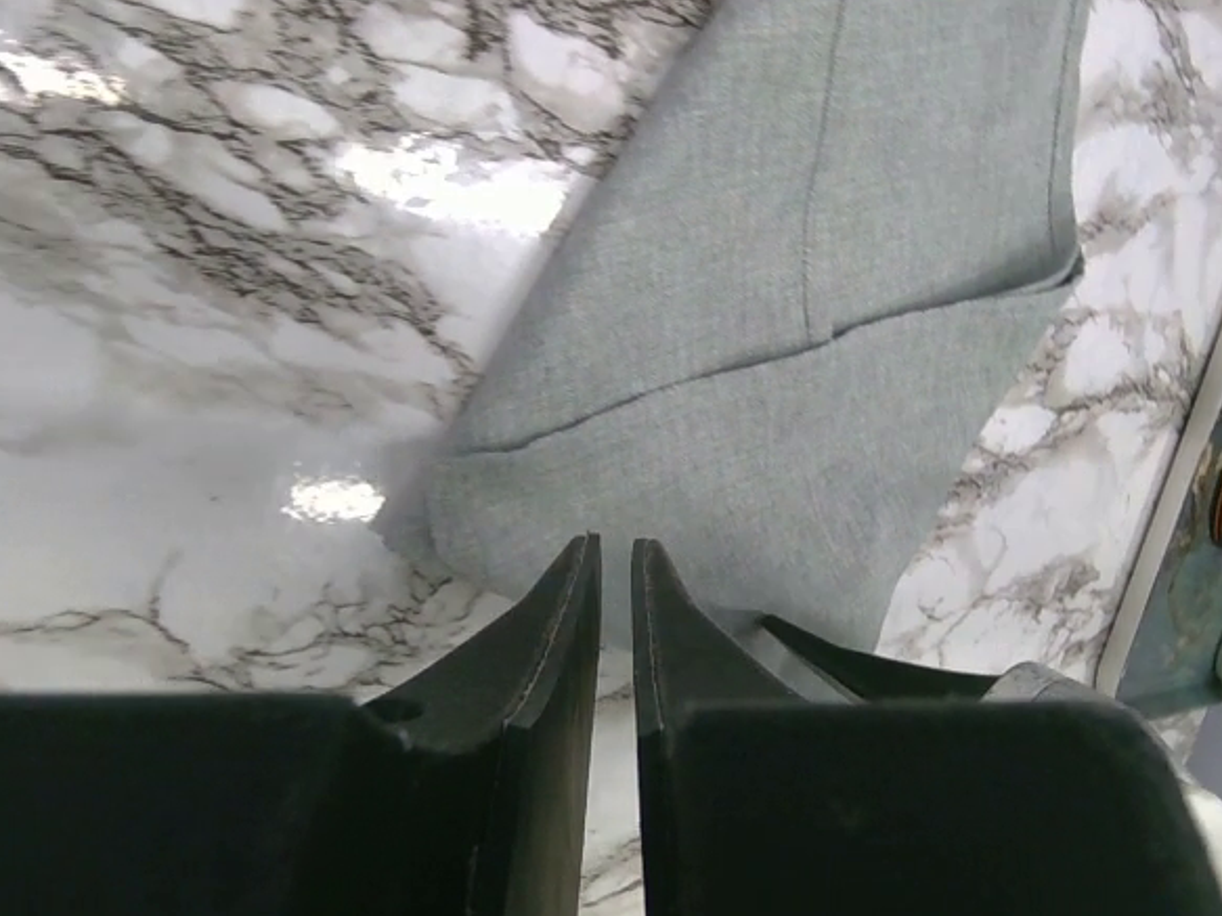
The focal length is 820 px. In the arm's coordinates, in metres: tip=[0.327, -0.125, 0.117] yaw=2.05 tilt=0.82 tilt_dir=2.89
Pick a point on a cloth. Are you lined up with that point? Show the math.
Cloth: at (751, 369)
Going straight down, the gripper lands at: (418, 432)
Error right in the image: about 0.121 m
Error up in the image: about 0.003 m
Image right, in the arm's axes = (cos(yaw), sin(yaw)) = (cos(2.05), sin(2.05)) = (-0.461, 0.887)
Image up, in the arm's axes = (-sin(yaw), cos(yaw)) = (-0.887, -0.461)
Move = error right * image right + error up * image up = 0.121 * (-0.461, 0.887) + 0.003 * (-0.887, -0.461) = (-0.058, 0.106) m
Target = tip + move = (0.327, -0.125) + (-0.058, 0.106) = (0.269, -0.019) m
Length of the move = sqrt((-0.058)^2 + 0.106^2) = 0.121 m
Lined up (within 0.02 m)? 0.121 >= 0.02, so no
